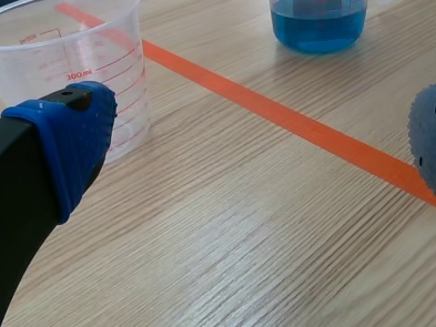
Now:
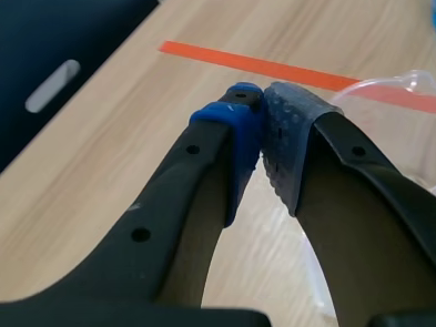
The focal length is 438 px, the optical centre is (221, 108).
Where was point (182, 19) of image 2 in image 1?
out of view
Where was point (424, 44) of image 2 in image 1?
[258, 44]
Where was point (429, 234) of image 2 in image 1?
on the gripper
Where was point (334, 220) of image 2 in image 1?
on the gripper
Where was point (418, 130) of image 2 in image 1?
[182, 98]
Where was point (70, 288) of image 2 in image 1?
on the gripper
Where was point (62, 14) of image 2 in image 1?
out of view
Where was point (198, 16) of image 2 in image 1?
out of view
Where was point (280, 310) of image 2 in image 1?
out of view
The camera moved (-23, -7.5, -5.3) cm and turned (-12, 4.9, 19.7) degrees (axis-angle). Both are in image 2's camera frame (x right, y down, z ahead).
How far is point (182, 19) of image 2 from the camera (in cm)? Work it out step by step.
Same point in image 1: out of view, so can't triangulate
Estimated depth ≈ 58.4 cm
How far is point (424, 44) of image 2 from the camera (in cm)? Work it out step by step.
Same point in image 1: (258, 44)
Lens distortion: small
With the camera's turn undone = (258, 44) rotated by (12, -4.9, -19.7) degrees = (181, -55)
Shift in x = 181 - 424 = -243 px
Pixels from centre = 181 - 221 = -40 px
Depth = (focal length · move right - pixels from centre · move ahead) / shift = (438 · (-23) - (-40) · (-5.3)) / (-243) = (-10074 - 212) / (-243) = -10286 / (-243) = 42.3 cm
